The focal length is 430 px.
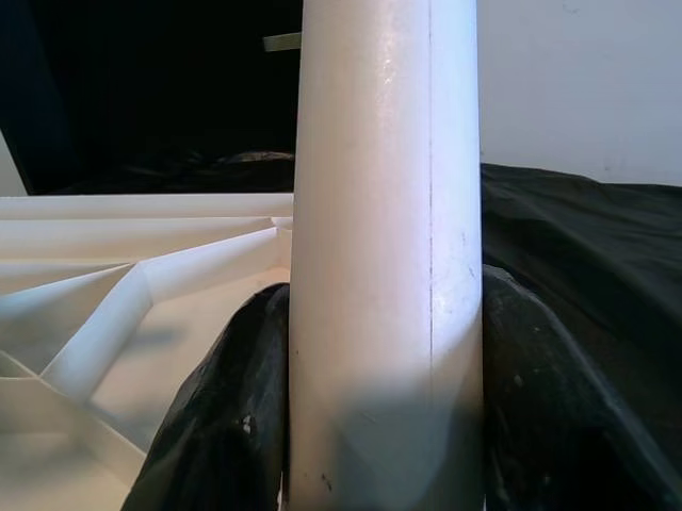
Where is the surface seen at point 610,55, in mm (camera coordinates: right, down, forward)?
(304, -221, 483)

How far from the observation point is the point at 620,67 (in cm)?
48.3

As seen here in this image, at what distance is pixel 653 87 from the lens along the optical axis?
47.6 cm

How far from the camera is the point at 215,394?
61 mm

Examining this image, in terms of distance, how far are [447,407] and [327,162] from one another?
44 millimetres

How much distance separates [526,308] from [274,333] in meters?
0.04

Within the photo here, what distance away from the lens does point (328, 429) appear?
67 mm

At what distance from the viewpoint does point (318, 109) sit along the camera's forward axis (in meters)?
0.08

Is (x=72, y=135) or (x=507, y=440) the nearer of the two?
(x=507, y=440)

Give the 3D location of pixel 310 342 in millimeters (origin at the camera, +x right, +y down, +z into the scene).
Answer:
(-5, 15, 71)

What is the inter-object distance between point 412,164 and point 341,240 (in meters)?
0.02

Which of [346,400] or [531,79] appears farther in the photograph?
[531,79]

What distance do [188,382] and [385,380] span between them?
0.100 ft

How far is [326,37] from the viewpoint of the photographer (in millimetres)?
76

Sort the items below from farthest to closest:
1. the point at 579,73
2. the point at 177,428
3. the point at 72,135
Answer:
the point at 72,135
the point at 579,73
the point at 177,428

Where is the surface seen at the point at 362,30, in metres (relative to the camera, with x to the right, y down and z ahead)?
(0.004, -0.037, 0.072)

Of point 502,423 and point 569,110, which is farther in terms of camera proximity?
point 569,110

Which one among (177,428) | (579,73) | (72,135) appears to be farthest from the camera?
(72,135)

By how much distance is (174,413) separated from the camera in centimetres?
6.2

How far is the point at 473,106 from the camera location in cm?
7.9

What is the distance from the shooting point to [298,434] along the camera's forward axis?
0.234 feet

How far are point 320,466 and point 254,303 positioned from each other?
30 millimetres
